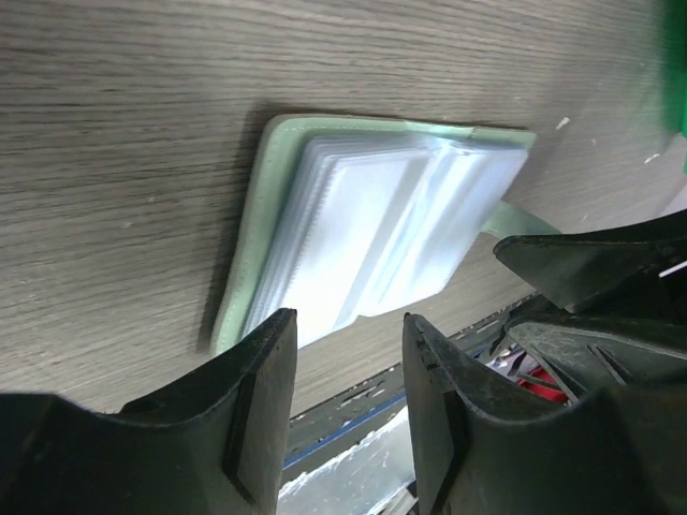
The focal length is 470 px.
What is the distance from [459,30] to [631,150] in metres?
0.28

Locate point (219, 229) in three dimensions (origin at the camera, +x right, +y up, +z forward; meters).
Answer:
(-0.038, 0.009, 0.143)

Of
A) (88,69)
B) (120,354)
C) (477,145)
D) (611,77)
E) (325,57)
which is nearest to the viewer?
(88,69)

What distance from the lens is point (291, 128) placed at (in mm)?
131

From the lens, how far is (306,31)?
0.383 ft

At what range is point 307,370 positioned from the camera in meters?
0.25

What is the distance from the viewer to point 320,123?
136 mm

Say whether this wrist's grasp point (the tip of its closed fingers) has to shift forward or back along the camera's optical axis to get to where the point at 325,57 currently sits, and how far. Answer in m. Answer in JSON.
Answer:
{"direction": "back", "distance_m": 0.024}

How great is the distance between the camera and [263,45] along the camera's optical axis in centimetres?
11.2

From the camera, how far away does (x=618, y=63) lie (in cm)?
24.1

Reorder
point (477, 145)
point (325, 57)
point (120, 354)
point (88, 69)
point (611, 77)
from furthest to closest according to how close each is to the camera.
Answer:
point (611, 77) > point (477, 145) > point (120, 354) > point (325, 57) > point (88, 69)

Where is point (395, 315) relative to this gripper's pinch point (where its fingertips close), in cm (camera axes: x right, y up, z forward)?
(3.0, -1.6, 12.8)

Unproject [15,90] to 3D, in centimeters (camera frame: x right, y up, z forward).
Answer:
(-6.1, 3.1, 8.8)

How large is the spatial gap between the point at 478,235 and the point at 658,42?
150 mm

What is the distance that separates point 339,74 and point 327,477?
381 mm

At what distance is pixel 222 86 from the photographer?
0.371ft

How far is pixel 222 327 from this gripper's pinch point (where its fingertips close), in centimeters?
5.0

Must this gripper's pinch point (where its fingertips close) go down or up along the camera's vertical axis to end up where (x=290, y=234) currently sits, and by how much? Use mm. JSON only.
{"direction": "up", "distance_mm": 26}

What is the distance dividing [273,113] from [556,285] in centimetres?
19.1

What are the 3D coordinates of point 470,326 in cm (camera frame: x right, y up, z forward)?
(11.1, -6.0, 40.1)

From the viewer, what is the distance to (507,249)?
0.24m

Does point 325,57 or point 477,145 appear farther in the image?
point 477,145

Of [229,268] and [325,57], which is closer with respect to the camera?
[325,57]

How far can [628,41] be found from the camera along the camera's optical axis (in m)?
0.23

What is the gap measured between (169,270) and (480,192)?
5.75 inches

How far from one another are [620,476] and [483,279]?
31.6 cm
